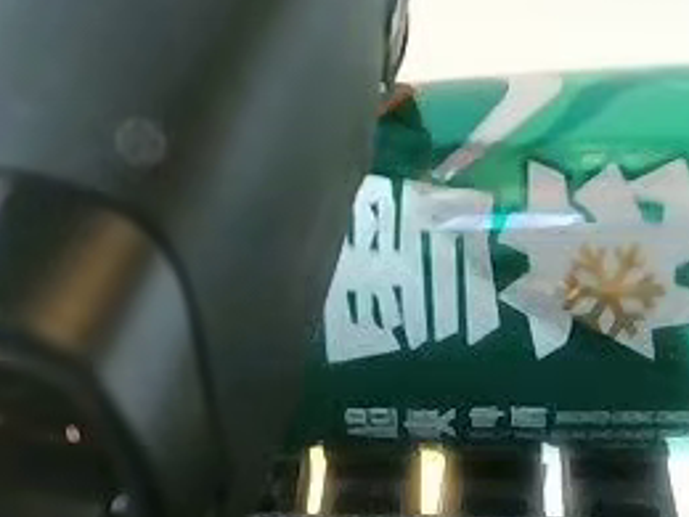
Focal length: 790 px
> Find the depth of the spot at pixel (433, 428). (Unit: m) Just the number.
0.085
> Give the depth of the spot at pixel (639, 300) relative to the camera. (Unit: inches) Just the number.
3.1
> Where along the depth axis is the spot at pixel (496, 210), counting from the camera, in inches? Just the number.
3.2
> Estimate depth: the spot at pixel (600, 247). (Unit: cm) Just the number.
7.9
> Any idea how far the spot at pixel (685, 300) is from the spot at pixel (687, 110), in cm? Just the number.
2.1
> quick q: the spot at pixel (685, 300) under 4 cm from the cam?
Nope
